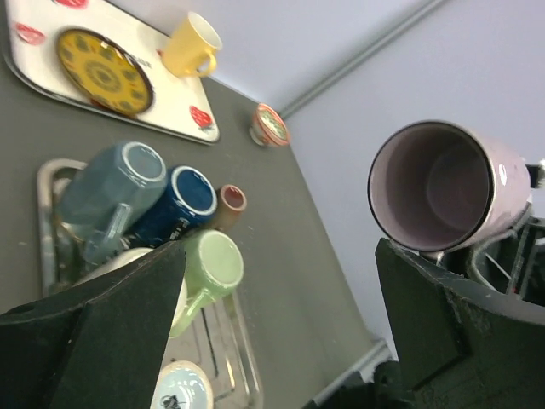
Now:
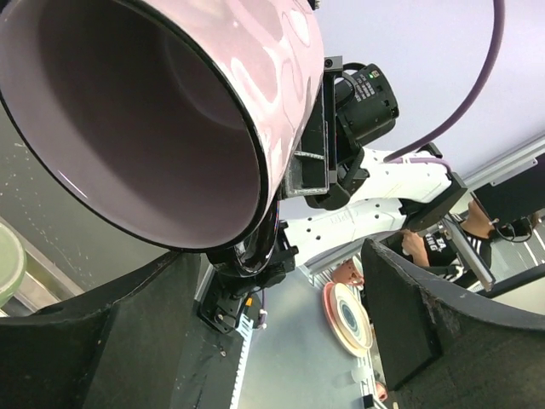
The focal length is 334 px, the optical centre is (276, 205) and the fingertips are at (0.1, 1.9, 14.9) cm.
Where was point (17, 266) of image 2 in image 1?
[239, 274]
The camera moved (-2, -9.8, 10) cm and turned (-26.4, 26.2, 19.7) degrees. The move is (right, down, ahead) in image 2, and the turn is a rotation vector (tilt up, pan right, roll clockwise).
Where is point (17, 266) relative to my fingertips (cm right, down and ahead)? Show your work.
In image 1: (239, 274)
Lens distortion: small
Without the rotation = (239, 274) rotated by (26.4, -26.2, -19.7) degrees = (66, 156)
Parallax in y = 156 - 266 = -110 px
Pixels from centre = 156 - 205 = -49 px
Depth = (focal length * move down - pixels from centre * move ahead) / parallax = (334 * (-9.8) - (-49) * 10) / (-110) = (-3273.2 - (-490)) / (-110) = -2783.2 / (-110) = 25.3 cm
Right of the camera ~ -20.0 cm
Down from the camera ~ 4.7 cm
Offset = (right, down, depth) - fingertips = (-20.0, 4.7, 25.3) - (0.1, 1.9, 14.9) = (-20.1, 2.8, 10.4) cm
Between the fingers? no
